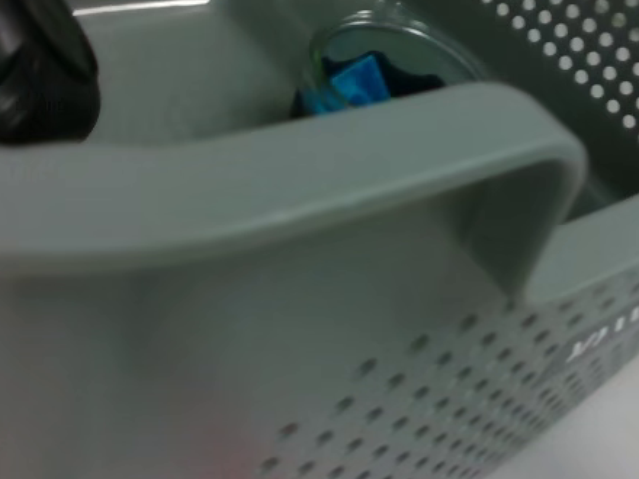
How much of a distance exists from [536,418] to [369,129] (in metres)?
0.181

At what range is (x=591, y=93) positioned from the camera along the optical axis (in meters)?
0.390

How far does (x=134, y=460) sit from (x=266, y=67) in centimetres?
29.6

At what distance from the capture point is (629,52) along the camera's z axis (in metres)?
0.373

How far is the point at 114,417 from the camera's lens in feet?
0.316

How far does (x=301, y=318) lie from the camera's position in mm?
100

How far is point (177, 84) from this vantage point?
1.185 feet

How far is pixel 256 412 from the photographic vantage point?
115mm

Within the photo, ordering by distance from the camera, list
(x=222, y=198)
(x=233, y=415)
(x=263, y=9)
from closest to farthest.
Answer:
1. (x=222, y=198)
2. (x=233, y=415)
3. (x=263, y=9)

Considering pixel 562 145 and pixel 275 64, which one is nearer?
pixel 562 145

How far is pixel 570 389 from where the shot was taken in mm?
235

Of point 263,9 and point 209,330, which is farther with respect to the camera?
point 263,9

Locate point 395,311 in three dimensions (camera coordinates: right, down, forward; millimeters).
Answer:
(10, 9, 113)

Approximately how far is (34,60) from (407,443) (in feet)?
0.510

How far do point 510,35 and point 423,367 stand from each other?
0.996 feet

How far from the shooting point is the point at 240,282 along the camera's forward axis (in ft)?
0.282

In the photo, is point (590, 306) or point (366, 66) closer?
point (590, 306)

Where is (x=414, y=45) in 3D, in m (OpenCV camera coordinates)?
(0.038, -0.078, 0.359)

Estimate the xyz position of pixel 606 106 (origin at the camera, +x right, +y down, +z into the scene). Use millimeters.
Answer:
(125, -58, 386)

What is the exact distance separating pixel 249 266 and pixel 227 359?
0.017 m

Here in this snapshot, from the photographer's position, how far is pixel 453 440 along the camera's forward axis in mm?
192

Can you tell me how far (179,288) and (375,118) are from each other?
0.024 m

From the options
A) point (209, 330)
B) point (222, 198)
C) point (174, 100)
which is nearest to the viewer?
point (222, 198)
